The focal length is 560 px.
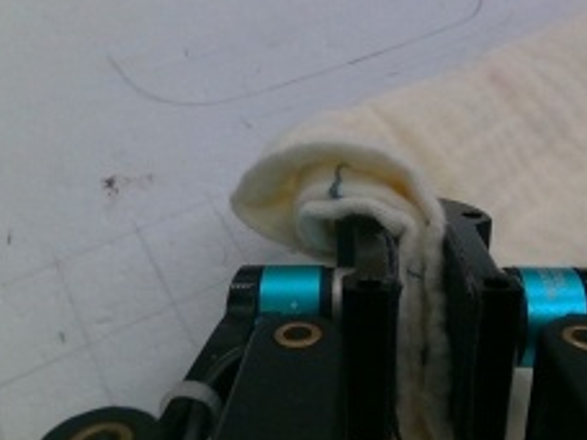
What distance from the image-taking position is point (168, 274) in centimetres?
13.8

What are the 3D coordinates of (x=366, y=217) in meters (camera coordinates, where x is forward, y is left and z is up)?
(0.095, -0.013, 0.000)

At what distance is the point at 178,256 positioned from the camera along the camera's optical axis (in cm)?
14.1

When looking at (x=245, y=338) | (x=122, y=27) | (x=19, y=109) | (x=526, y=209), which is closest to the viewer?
(x=245, y=338)

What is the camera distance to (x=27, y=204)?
0.492 feet

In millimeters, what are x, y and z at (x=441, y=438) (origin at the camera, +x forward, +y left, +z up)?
(84, -23, -34)

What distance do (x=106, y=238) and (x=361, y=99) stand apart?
87 millimetres

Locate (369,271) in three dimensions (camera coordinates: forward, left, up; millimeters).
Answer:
(81, -11, -8)

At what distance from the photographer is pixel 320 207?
0.10 m

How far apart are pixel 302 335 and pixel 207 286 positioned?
0.07m

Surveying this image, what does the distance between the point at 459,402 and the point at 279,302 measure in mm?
31

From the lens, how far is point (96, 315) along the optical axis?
0.430 ft

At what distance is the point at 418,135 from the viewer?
0.12m

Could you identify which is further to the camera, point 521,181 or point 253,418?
point 521,181

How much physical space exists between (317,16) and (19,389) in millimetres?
153

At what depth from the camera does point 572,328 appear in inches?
2.74

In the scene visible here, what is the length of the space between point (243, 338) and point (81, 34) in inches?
6.01

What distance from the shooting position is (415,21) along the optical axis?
205 millimetres

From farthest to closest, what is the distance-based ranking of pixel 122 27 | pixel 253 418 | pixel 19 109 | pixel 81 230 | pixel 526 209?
pixel 122 27, pixel 19 109, pixel 81 230, pixel 526 209, pixel 253 418

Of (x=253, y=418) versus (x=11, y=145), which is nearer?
(x=253, y=418)

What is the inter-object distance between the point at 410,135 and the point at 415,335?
0.05 meters

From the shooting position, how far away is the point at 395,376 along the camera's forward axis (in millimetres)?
80

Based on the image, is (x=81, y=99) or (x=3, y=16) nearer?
(x=81, y=99)
